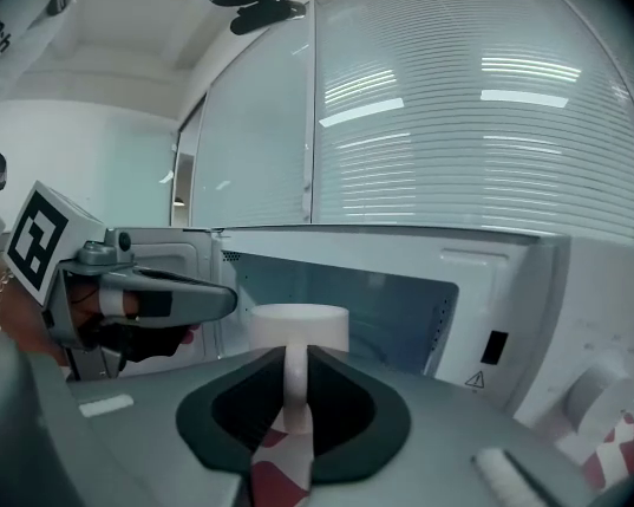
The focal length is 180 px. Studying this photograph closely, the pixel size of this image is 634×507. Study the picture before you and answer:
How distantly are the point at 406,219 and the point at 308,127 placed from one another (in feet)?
1.33

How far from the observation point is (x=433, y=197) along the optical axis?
341mm

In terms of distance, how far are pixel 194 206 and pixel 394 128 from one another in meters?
1.44

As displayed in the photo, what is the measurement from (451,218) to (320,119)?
1.493 ft

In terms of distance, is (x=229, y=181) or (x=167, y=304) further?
(x=229, y=181)

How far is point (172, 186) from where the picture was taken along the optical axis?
197.5 cm

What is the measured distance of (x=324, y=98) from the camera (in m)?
0.48

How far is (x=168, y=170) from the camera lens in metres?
1.89

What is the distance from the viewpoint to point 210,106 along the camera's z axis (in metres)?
1.12

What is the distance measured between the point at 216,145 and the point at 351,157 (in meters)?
1.01

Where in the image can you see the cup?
[299,323]

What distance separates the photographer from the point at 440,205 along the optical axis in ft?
1.10

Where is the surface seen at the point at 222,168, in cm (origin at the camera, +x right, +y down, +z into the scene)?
(-53.2, -49.6, 89.3)

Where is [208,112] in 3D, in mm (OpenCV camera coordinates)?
(-897, -1221, 1147)

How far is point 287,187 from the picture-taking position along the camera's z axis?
573mm

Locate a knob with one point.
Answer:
(590, 394)

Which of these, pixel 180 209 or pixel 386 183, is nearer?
pixel 386 183

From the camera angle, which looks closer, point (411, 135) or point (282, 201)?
point (411, 135)

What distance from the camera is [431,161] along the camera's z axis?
336 millimetres
